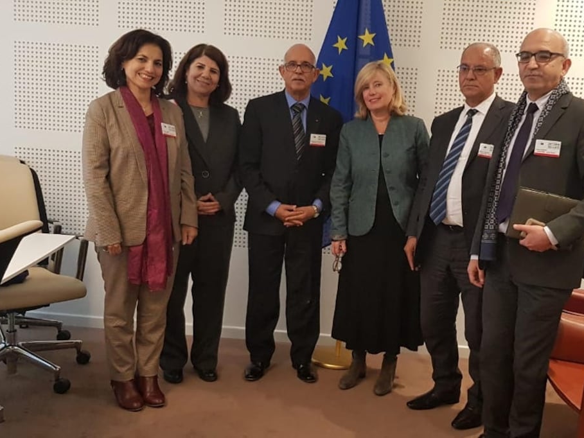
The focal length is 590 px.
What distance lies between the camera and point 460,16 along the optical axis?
358 centimetres

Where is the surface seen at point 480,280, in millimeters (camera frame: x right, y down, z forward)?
(824, 271, 2538)

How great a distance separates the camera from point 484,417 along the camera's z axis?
2.59 m

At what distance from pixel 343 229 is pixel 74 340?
68.3 inches

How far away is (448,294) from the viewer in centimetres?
288

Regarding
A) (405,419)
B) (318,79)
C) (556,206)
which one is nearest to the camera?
(556,206)

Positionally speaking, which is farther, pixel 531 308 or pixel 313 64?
pixel 313 64

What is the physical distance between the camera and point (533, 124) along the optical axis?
228cm

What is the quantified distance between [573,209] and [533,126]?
0.38 metres

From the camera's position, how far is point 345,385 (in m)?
3.25

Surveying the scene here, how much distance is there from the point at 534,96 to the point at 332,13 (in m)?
1.69

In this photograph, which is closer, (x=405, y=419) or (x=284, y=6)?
(x=405, y=419)

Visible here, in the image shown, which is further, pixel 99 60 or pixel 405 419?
pixel 99 60

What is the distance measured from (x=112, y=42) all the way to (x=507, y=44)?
8.08 ft

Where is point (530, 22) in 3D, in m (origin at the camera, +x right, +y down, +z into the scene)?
(1.46, -1.20, 3.54)

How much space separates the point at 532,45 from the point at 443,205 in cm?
80

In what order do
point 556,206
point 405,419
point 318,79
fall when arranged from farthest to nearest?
point 318,79, point 405,419, point 556,206

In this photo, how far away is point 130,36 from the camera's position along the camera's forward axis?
8.91 feet

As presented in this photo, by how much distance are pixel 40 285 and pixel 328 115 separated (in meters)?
1.78

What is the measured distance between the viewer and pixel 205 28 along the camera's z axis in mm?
3697

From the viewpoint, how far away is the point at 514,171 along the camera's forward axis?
2.29m

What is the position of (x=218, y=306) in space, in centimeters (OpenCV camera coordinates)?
(-41, 49, 329)

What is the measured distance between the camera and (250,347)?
11.1 ft
